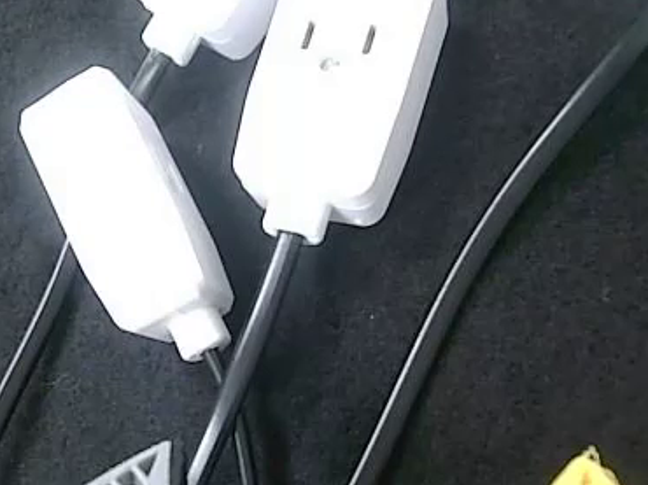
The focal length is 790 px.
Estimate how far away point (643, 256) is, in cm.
14.1
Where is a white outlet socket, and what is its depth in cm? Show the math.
Position in the image: (349, 84)
Opposite edges: (257, 66), (421, 114)
Span in the image = sqrt((421 - 257)**2 + (114 - 66)**2) = 171 px
Actual span ~ 3.3 cm
Distance from the camera = focal length * actual span / span in the image = 790 * 3.3 / 171 = 15.2 cm
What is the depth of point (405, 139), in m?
0.150
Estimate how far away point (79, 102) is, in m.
0.152
